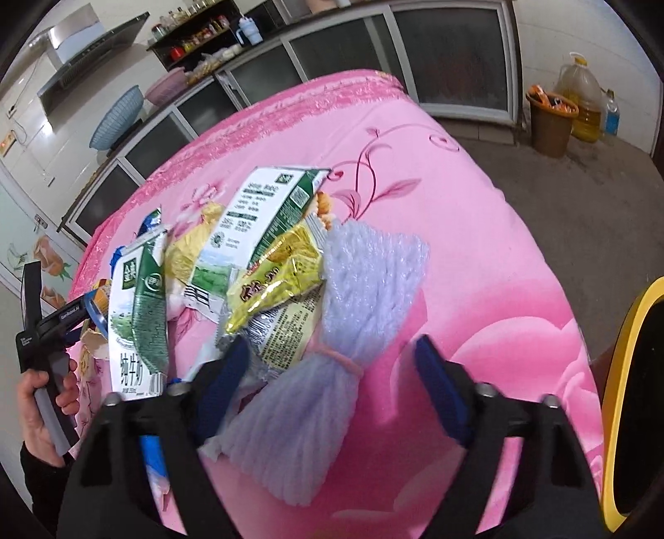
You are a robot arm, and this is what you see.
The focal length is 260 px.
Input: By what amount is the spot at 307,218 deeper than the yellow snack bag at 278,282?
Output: About 3.4 centimetres.
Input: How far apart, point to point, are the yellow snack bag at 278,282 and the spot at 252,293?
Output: About 1.9 centimetres.
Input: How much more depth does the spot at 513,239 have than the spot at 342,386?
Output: About 4.1 centimetres.
